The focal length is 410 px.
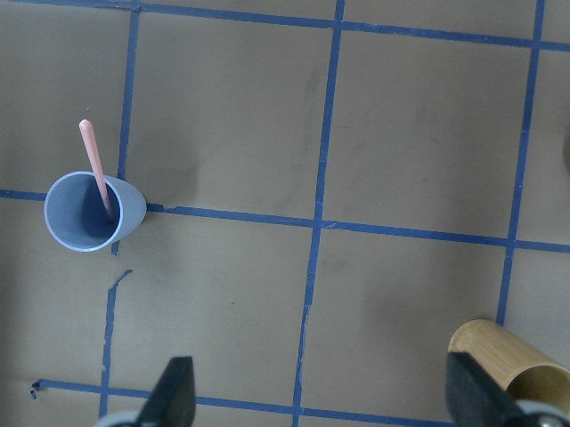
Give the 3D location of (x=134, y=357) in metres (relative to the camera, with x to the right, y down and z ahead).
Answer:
(-0.191, 0.180, 0.523)

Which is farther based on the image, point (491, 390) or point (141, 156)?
point (141, 156)

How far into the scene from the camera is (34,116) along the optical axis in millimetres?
503

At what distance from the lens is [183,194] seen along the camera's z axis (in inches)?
19.95

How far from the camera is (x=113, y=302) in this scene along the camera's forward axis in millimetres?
518

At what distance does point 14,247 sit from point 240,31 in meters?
0.39

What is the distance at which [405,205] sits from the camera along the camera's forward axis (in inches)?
19.77

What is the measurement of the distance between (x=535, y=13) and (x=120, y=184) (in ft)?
1.67

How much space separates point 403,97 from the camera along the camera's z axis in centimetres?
49.2

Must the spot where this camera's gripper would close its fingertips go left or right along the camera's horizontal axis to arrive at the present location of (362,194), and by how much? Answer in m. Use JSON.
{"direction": "right", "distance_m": 0.080}

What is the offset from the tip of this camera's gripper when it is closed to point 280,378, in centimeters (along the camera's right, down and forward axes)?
(-1.9, 14.8, 36.0)

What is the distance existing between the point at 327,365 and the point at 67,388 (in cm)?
33.3

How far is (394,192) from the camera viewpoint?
1.645 ft

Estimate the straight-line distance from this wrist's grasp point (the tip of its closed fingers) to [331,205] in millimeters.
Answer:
353

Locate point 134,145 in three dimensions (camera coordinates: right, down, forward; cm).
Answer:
(-18.4, -8.5, 50.3)

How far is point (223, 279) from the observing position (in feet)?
1.68

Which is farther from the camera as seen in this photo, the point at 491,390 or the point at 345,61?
the point at 345,61

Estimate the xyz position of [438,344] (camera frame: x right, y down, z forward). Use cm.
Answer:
(19.0, 16.1, 51.4)

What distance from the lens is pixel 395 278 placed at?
1.670 feet

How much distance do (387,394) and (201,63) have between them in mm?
467

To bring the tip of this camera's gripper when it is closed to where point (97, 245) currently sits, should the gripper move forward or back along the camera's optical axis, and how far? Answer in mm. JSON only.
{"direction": "forward", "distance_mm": 263}

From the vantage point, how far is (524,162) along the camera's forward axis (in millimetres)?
496

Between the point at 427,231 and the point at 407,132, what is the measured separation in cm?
12.2

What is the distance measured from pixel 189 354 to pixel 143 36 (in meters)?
0.39
